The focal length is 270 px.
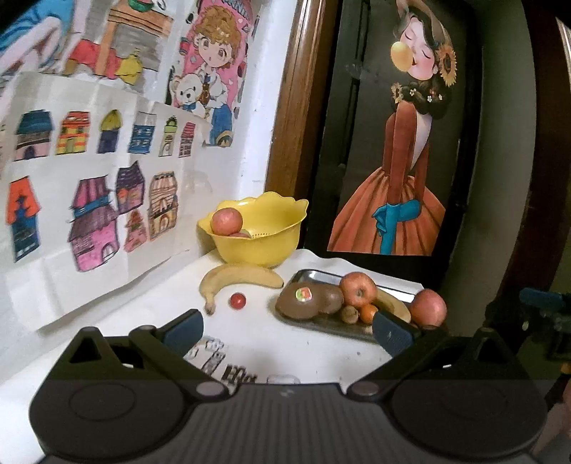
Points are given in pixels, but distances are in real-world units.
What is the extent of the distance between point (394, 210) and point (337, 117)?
1.421 feet

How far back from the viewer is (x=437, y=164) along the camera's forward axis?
98.4 cm

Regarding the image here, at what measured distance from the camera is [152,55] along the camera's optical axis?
253mm

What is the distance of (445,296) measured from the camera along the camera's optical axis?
1453 mm

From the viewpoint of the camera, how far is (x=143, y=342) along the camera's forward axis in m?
0.081

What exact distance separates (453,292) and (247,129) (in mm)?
1457

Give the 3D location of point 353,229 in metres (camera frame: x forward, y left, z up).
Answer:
(0.970, -0.248, 0.068)

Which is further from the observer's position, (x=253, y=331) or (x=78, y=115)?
(x=253, y=331)

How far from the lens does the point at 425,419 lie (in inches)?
1.69

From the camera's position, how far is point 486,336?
0.074 m

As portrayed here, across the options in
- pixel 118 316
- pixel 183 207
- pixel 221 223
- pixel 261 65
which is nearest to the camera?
pixel 118 316

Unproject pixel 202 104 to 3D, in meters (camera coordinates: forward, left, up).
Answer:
(0.411, 0.154, 0.260)

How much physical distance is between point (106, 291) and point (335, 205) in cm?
77.4

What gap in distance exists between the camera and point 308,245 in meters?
0.942

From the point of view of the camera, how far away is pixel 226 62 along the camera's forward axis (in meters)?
0.426

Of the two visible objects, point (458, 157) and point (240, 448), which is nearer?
point (240, 448)

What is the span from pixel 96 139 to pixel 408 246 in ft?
3.775

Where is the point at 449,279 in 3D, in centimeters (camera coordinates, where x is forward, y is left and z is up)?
(145.6, -102.9, -20.0)

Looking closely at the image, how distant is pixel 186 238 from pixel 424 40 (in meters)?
1.197

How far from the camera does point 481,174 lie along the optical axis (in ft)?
3.979

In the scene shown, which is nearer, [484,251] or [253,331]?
[253,331]

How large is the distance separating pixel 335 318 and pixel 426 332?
32.4cm

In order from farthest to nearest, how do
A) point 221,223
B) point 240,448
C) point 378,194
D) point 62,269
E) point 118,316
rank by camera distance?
point 378,194 > point 221,223 > point 118,316 > point 62,269 > point 240,448
